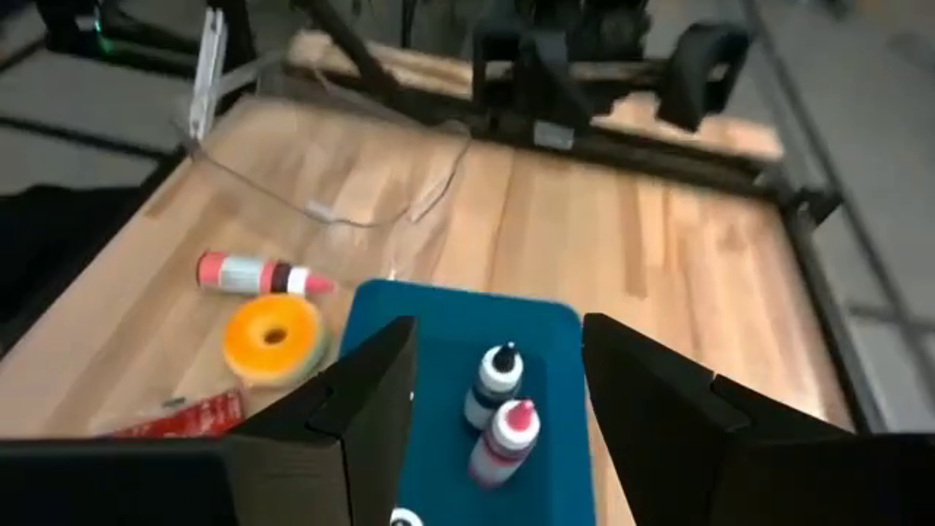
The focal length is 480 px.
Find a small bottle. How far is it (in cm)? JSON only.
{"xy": [504, 444], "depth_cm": 29.4}
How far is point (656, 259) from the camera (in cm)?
53.2
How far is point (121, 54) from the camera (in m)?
0.65
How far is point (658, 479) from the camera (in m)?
0.07
